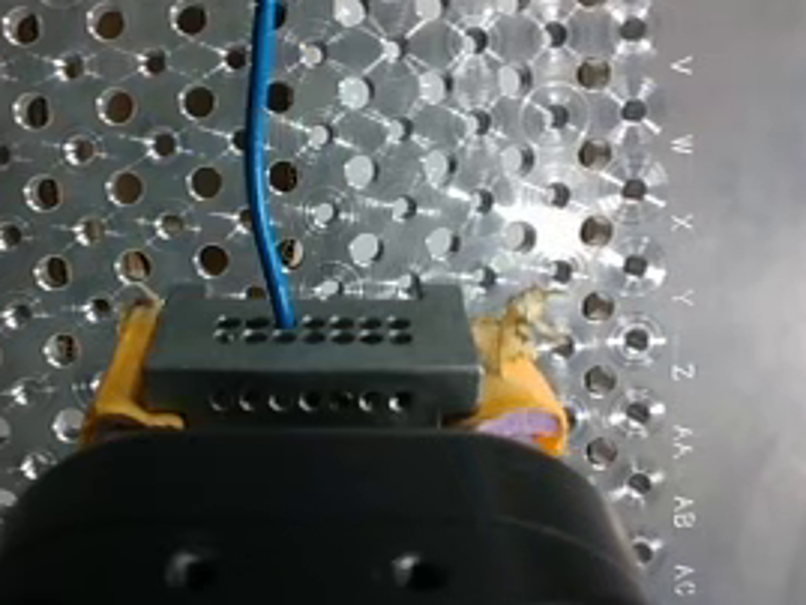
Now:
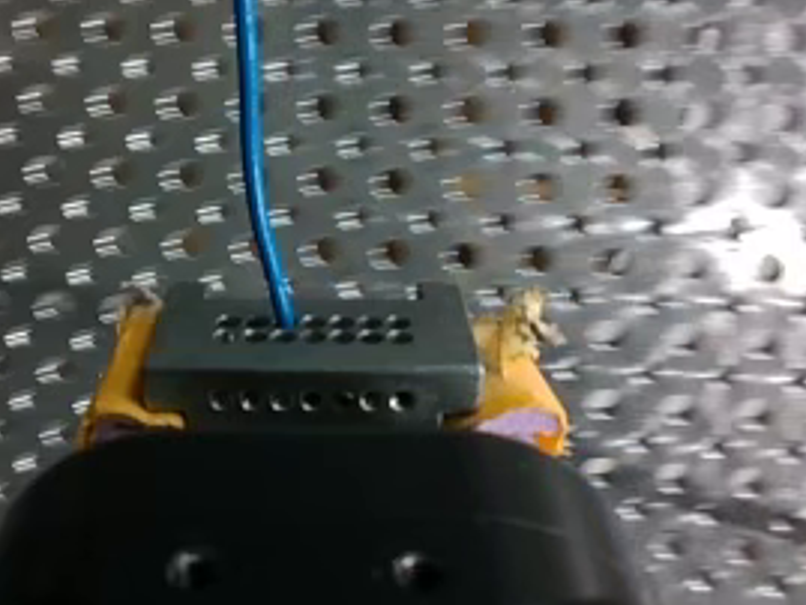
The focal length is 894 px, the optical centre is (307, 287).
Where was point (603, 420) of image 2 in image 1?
hidden
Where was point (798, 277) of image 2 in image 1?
hidden
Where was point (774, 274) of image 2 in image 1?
hidden
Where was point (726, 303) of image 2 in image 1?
hidden
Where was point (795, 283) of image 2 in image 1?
hidden
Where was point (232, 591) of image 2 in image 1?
on the gripper
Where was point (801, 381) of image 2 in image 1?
hidden
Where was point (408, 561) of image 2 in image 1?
on the gripper
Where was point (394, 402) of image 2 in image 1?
moved
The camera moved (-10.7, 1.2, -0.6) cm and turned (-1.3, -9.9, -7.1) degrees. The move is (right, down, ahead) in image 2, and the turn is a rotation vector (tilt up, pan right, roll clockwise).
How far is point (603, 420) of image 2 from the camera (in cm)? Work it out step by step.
In image 1: hidden, so can't triangulate
Depth by eye: about 25.2 cm
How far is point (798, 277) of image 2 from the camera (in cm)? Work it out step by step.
In image 1: hidden, so can't triangulate
Depth by eye: about 23.9 cm
